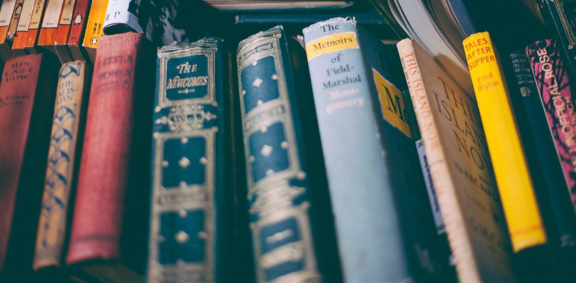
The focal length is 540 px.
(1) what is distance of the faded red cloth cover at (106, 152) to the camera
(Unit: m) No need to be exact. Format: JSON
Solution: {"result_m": 0.45}
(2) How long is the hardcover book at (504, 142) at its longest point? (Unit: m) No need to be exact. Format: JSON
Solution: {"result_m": 0.18}
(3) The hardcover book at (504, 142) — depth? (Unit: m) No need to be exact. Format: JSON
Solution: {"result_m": 0.44}
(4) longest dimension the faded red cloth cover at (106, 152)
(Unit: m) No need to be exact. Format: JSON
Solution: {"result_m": 0.19}
